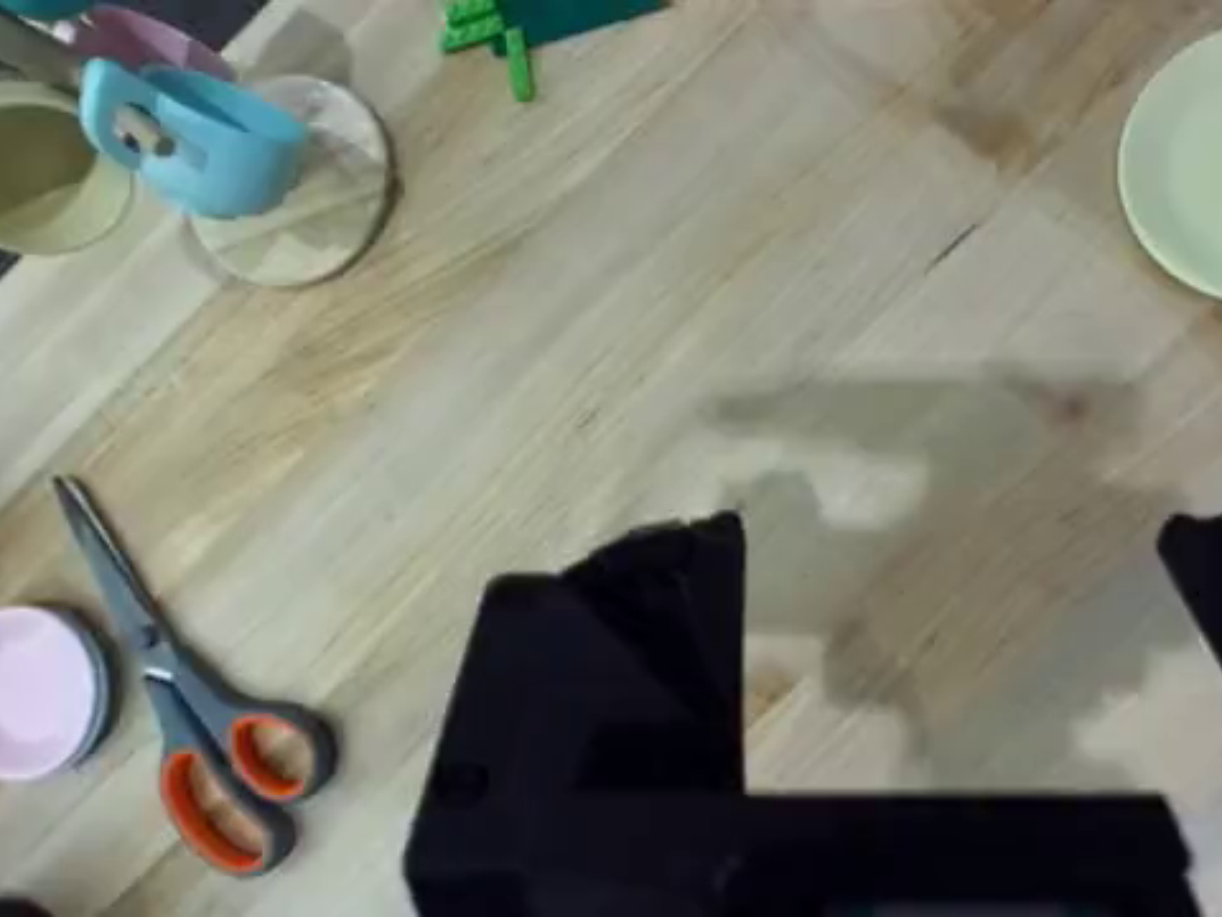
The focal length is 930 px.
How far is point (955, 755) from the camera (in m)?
0.380
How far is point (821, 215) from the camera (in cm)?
40.1
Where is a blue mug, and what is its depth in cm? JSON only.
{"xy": [227, 164], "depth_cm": 32.6}
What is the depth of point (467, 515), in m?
0.417
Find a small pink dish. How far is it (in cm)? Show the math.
Pixel: (24, 704)
Edges: (22, 607), (22, 780)
Span in pixels = 780 - 607 = 173 px
True span ≈ 7.9 cm
Distance from the camera = focal length × true span / span in pixels = 930 × 7.9 / 173 = 42.5 cm
